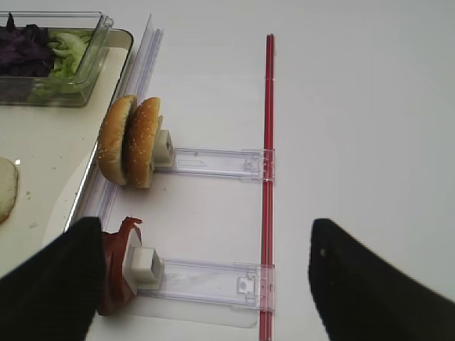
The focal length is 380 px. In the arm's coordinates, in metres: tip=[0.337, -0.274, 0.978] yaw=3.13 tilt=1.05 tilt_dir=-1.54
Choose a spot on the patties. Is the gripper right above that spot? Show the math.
Patties: pixel (115, 266)
Where the gripper would land: below the image
Error right in the image ≈ -0.082 m
Error up in the image ≈ 0.058 m
Image right, in the arm's axes = (cos(yaw), sin(yaw)) = (cos(3.13), sin(3.13)) = (-1.000, 0.012)
Image up, in the arm's axes = (-sin(yaw), cos(yaw)) = (-0.012, -1.000)
Move = error right × image right + error up × image up = -0.082 × (-1.000, 0.012) + 0.058 × (-0.012, -1.000) = (0.081, -0.059) m
Target = tip + move = (0.337, -0.274) + (0.081, -0.059) = (0.418, -0.333) m
Length of the move = √(0.081² + (-0.059)²) = 0.100 m
Lined up (within 0.02 m)? 0.100 ≥ 0.02, so no
